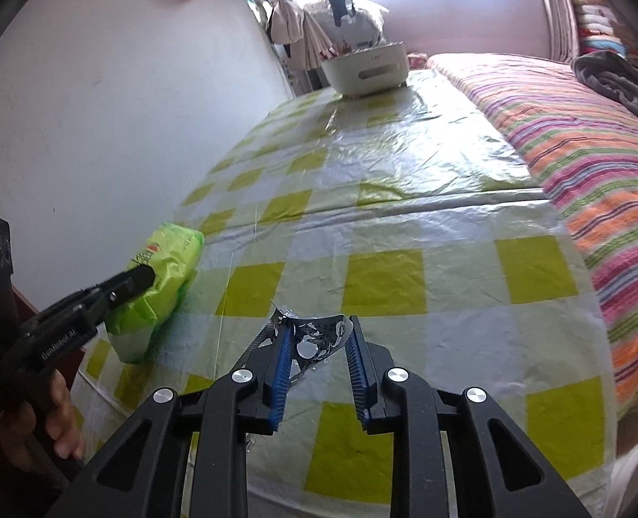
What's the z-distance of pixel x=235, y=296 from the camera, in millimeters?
In camera coordinates, pixel x=235, y=296 has a depth of 215 mm.
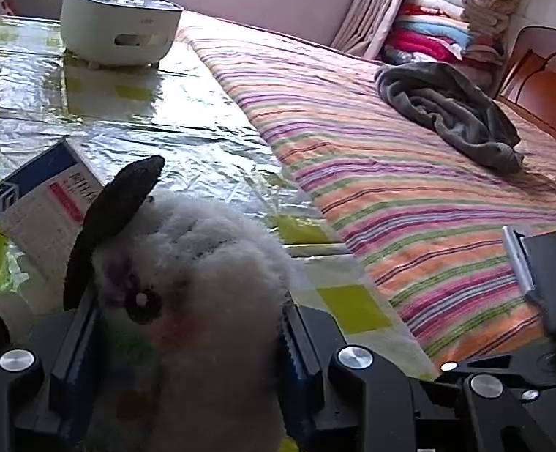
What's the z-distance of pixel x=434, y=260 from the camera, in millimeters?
In camera coordinates, pixel x=434, y=260 has a depth of 503 mm.
